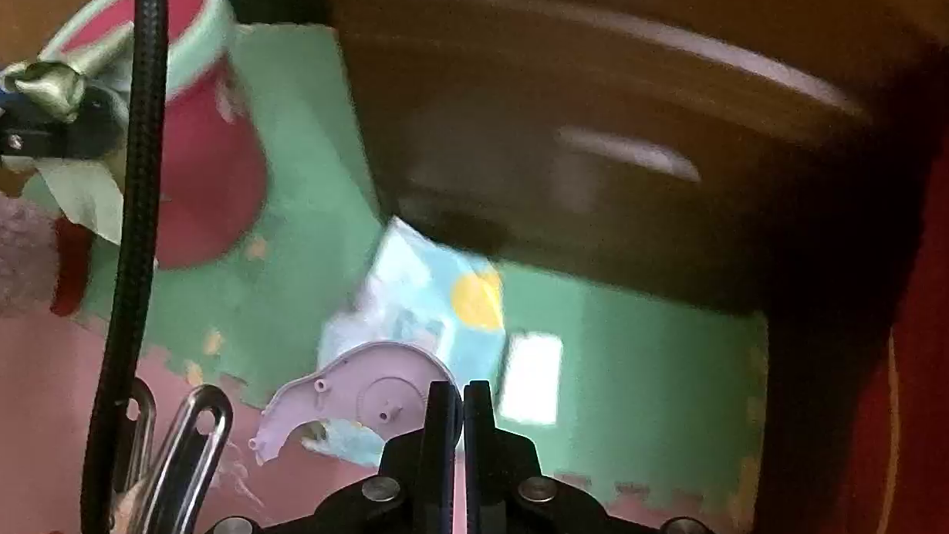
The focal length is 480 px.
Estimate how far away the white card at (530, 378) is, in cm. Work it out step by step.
Actual size ≈ 5.6 cm
Edges: (500, 376), (560, 381)
Size in pixels = √((560 - 500)² + (381 - 376)²) = 60 px
Depth = focal length · actual size / size in pixels = 480 · 5.6 / 60 = 44.8 cm
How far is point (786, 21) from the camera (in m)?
0.197
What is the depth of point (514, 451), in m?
0.097
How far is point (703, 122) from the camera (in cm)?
28.4
